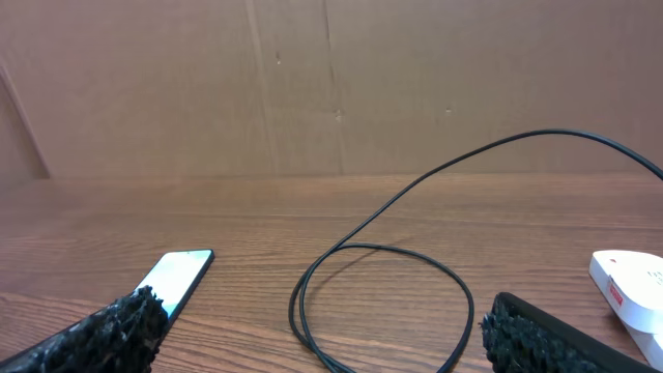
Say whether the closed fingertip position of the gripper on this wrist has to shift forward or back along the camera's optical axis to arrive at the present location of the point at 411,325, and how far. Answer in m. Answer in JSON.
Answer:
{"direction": "forward", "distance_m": 0.221}

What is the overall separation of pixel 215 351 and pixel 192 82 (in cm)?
54.4

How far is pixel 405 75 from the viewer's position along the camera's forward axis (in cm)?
56.4

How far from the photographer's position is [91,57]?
28.60 inches

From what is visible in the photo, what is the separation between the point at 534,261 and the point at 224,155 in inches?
23.59

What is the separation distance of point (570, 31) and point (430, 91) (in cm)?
20.6

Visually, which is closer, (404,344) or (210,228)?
(404,344)

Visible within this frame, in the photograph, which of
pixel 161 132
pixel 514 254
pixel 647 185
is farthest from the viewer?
pixel 161 132

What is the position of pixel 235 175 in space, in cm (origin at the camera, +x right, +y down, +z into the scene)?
(-20.6, -2.1, 74.5)

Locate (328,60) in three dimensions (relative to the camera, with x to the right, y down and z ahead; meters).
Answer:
(0.000, -0.218, 0.589)

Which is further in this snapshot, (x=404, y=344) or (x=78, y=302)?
(x=78, y=302)

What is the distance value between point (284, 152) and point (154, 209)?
27.1cm

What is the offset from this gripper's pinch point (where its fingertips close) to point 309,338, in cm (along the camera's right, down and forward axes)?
(-1.7, 10.4, 20.9)

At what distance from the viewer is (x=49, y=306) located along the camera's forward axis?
41.6cm

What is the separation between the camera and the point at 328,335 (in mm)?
319

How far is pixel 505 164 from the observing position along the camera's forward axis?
1.891 feet

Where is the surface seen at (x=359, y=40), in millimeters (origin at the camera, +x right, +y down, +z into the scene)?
(52, -241, 561)

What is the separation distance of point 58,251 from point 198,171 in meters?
0.30

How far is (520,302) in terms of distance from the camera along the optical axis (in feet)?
0.27

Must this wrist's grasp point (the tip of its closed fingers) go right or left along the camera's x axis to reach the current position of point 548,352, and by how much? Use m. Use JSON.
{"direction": "right", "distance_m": 0.047}

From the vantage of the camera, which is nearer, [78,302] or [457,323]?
[457,323]

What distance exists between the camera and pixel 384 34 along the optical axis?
0.55 meters

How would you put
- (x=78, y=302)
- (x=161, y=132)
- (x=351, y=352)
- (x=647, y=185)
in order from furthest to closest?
(x=161, y=132) > (x=647, y=185) > (x=78, y=302) > (x=351, y=352)

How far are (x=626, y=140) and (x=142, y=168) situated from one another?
95.9 centimetres

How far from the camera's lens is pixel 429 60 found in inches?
21.46

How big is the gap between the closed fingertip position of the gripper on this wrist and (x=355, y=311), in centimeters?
26.5

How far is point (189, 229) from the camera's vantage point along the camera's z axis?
0.55m
